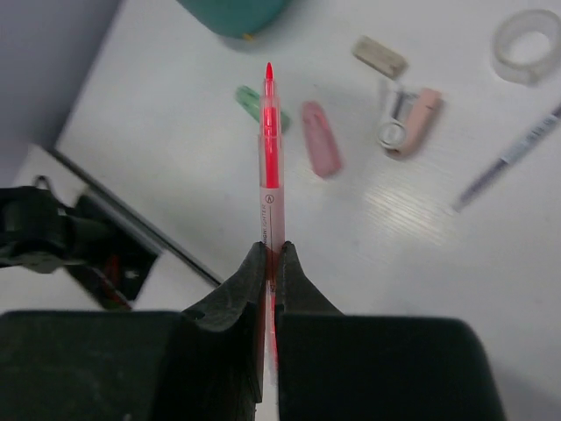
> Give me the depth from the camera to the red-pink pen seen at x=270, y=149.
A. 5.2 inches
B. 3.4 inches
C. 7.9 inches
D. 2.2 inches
A. 5.2 inches
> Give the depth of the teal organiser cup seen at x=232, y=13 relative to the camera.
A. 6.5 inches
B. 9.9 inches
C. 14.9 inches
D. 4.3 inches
C. 14.9 inches
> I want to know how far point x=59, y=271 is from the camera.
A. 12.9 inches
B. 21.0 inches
B. 21.0 inches
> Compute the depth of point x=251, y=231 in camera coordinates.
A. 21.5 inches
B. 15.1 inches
B. 15.1 inches
